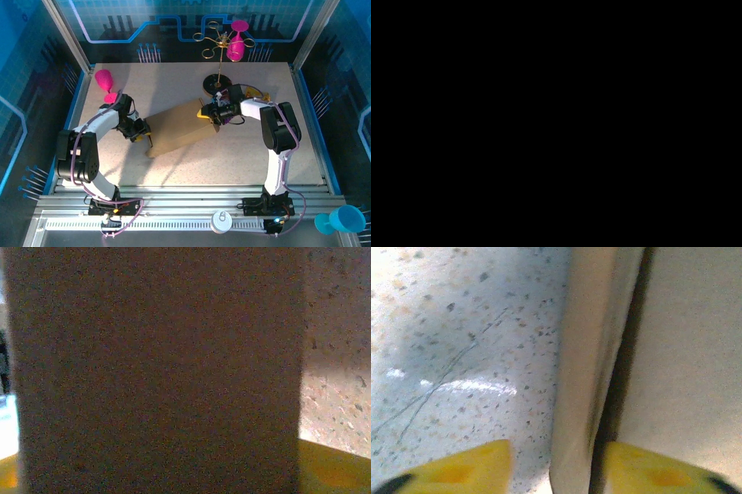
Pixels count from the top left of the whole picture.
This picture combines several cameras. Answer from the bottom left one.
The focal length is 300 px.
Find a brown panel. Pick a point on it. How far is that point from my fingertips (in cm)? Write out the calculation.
Where the fingertips would meet: at (182, 446), depth ≈ 9.3 cm
Brown panel: at (154, 325), depth ≈ 5.2 cm
Forward = object depth − fingertip depth = 5.2 − 9.3 = -4.1 cm
Right of the fingertips ≈ -0.5 cm
Down from the fingertips ≈ -3.6 cm
Distance = √(forward² + right² + down²) = √((-4.1)² + (-0.5)² + (-3.6)²) = 5.5 cm
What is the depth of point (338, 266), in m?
0.101
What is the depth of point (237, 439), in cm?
5.7
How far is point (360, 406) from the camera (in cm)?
10.6
